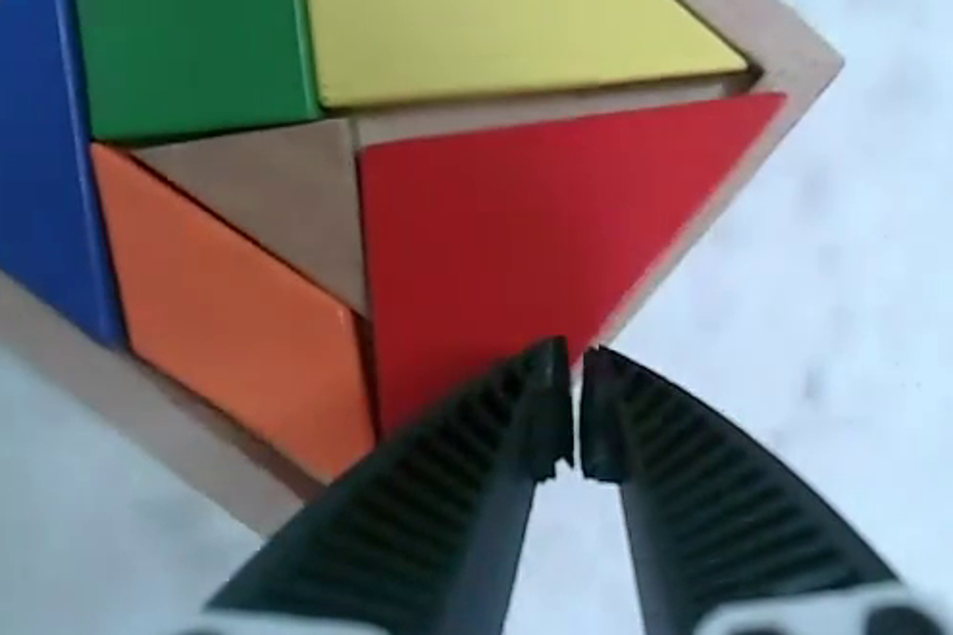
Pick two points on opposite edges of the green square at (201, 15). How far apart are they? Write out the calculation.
Actual size: about 3.6 cm
Opposite edges: (79, 30), (305, 3)
Size in pixels = sqrt((305 - 79)^2 + (30 - 3)^2) = 228 px
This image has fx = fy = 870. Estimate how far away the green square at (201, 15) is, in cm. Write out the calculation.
Distance = focal length * actual size / size in pixels = 870 * 3.6 / 228 = 13.7 cm
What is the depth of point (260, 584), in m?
0.084
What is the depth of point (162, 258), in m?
0.142
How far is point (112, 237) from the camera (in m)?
0.142
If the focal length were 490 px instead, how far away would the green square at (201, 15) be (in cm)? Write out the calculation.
Distance = focal length * actual size / size in pixels = 490 * 3.6 / 228 = 7.7 cm
